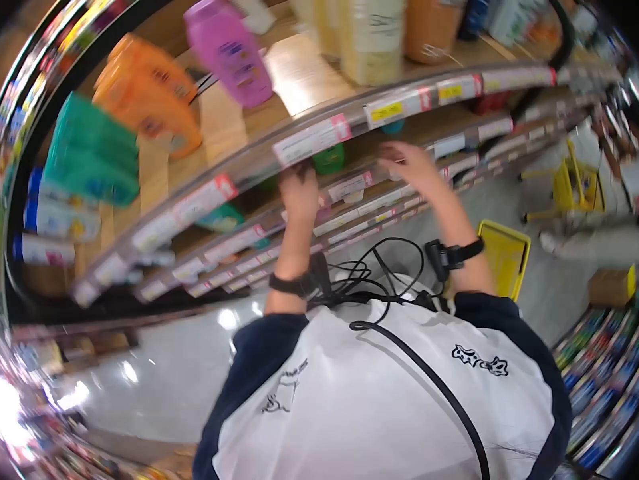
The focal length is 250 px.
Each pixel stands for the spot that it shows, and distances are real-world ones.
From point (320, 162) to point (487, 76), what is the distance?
13.47 inches

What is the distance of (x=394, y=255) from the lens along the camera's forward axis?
1.32 meters

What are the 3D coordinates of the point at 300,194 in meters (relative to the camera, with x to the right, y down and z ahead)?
(-0.028, -0.070, 0.370)

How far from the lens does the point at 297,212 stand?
0.38 meters

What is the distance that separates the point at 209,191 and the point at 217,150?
0.06m

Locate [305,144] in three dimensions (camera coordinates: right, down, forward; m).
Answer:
(-0.016, -0.117, 0.286)

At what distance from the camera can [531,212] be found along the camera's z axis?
1.19 metres

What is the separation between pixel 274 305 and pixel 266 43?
0.42 meters

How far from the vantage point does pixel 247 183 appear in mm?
303

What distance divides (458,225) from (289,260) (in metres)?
0.26

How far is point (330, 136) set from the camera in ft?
0.94

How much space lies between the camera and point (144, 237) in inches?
11.73

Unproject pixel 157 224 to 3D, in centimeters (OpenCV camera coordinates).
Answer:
(-22.8, -2.4, 29.3)

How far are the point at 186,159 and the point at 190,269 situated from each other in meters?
0.32

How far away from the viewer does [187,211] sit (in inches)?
11.72

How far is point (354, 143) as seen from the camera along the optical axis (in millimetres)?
452

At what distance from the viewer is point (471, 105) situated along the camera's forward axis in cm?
45.8
